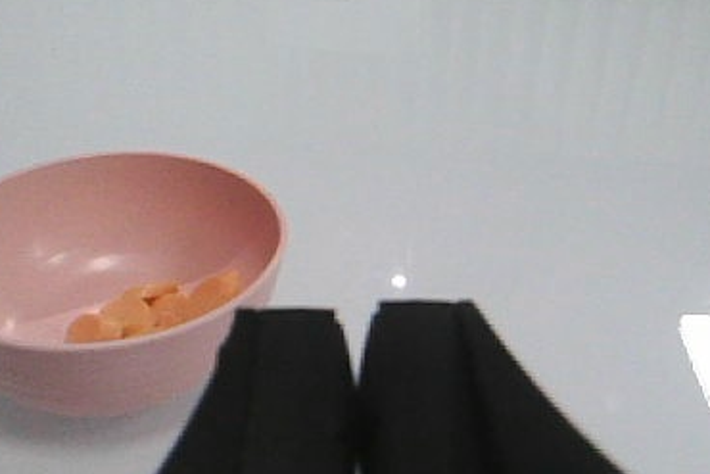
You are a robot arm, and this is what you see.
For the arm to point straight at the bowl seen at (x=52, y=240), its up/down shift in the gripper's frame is 0.11 meters down.
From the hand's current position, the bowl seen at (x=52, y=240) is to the left.
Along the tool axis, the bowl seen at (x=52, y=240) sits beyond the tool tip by 0.24 meters.
